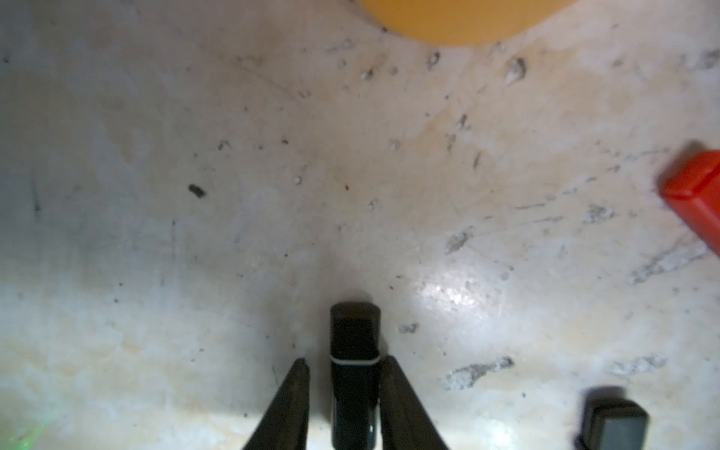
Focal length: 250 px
> Please determine how far apart the black flash drive at <354, 335> and point <345, 35> are. Round it. Reply in plain English.
Measured in 3D, the distance from the black flash drive at <354, 335> to point <345, 35> is 8 centimetres.
> Please determine how far apart point <119, 409> and point <221, 221> are. Round it. Reply in plain English.
Measured in 3D, the distance from point <119, 409> to point <221, 221> is 9 centimetres.
> Please determine how far apart point <585, 37> and point <148, 333> are. Round it. Reply in plain English.
Measured in 3D, the distance from point <585, 37> to point <148, 333> is 16 centimetres.
> Please determine how far apart point <483, 360> and point <165, 231> are. Round it. Reply in plain English.
Measured in 3D, the distance from point <483, 360> to point <165, 231> is 12 centimetres.
> For this image, is the camera closer to point <119, 409> or not, when compared with point <585, 37>? Return a boolean.
False
